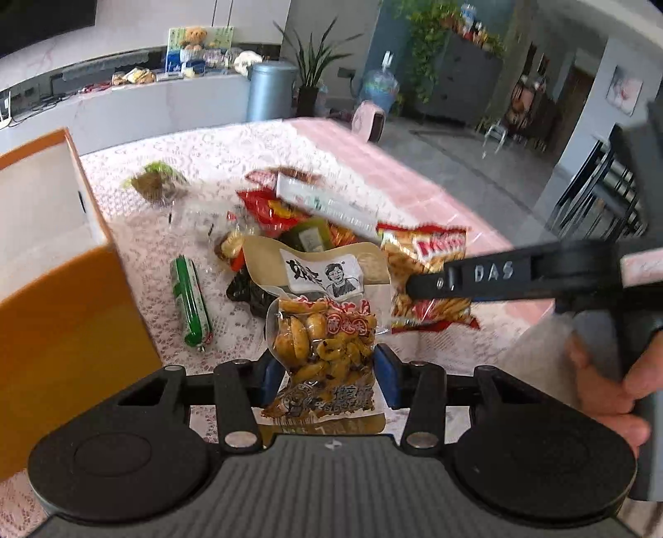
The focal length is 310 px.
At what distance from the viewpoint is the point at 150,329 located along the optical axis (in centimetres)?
21.0

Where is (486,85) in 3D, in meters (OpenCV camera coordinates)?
(1.659, -2.069, 2.563)

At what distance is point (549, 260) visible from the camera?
10.8 centimetres

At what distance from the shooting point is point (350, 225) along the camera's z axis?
0.33 metres

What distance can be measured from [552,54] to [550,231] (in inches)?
147.77

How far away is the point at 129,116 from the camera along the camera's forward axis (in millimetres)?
1168

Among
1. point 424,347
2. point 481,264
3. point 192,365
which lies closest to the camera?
point 481,264

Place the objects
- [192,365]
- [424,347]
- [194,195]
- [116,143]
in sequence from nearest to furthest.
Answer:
[192,365] < [424,347] < [194,195] < [116,143]

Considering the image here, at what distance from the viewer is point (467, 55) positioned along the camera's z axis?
2.12 metres

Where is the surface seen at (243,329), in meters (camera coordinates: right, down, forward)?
(-0.069, 0.041, 0.232)

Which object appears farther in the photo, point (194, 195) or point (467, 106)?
point (467, 106)

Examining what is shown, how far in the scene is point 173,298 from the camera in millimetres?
236

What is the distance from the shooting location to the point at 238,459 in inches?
2.14

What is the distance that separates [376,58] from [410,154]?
107.7 cm

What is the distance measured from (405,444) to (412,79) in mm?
2905

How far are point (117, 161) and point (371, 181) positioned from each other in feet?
1.32

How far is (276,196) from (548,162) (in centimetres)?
455.5

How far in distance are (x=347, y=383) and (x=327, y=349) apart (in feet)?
0.06

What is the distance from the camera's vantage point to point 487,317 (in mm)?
302

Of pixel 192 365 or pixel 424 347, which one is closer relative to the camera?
pixel 192 365

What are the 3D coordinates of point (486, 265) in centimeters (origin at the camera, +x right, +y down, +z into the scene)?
(7.4, -0.5, 13.6)

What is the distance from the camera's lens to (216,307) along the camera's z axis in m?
0.24

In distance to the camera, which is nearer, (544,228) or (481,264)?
(481,264)
